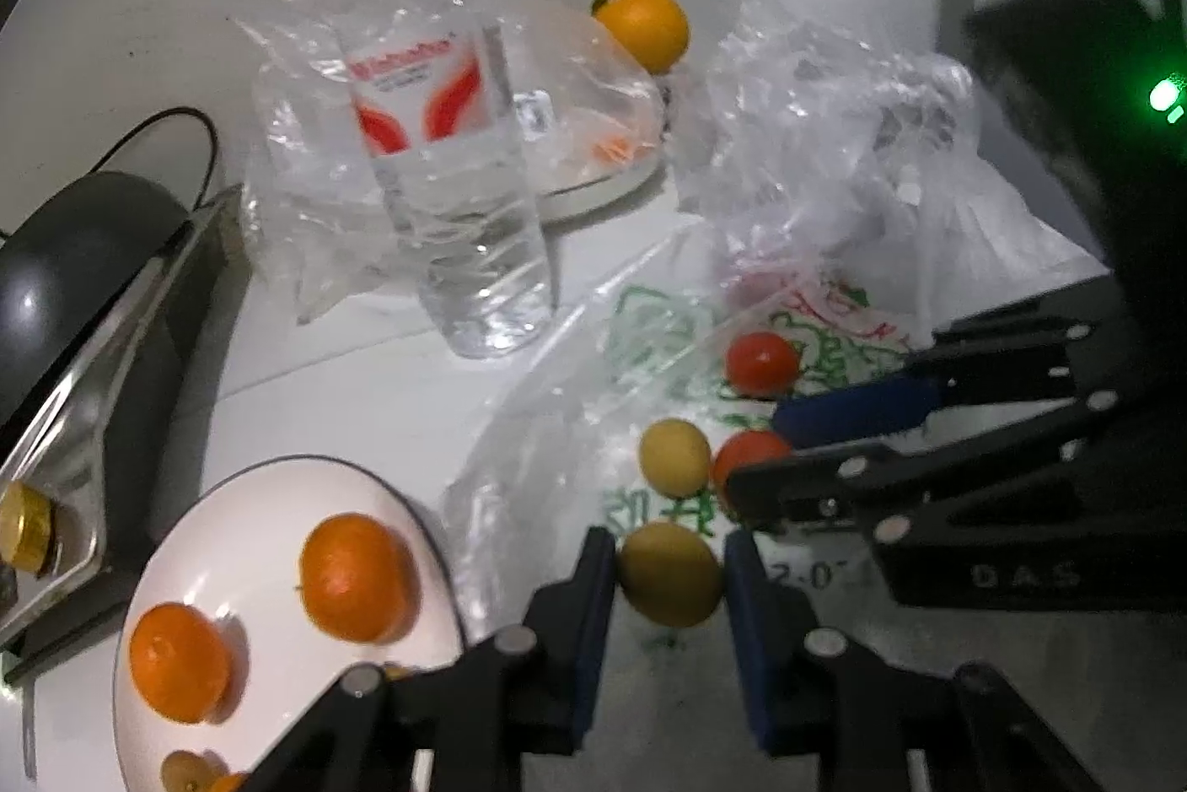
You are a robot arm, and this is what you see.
Input: Would the white plate near (x=231, y=555) be right of centre in a horizontally flipped copy of this image?
Output: Yes
Input: After a 180-degree roll of the camera about its lens axis, is the bottle near (x=418, y=37) pictured to the right or left of the yellow fruit near (x=648, y=22)?
Output: Right
Input: Suppose the gripper picks items starting from the bottom of the frame and working up. Which of the yellow-green fruit near (x=667, y=566) or the yellow fruit near (x=648, y=22) does it pick first?
Output: The yellow-green fruit
Input: Nudging the white plate near (x=231, y=555) so it sits further from the image's vertical centre line means moving it which way, right or left?
Output: Left
Input: If every pixel's y is replaced by the image height minus y, which side of the bottle near (x=418, y=37) does the yellow fruit near (x=648, y=22) land on, left or right?
Output: Right
Input: Suppose a sound pulse were emitted from the camera. Which would it hit sooner, the yellow-green fruit near (x=667, y=566) or the yellow fruit near (x=648, y=22)?
Output: The yellow-green fruit
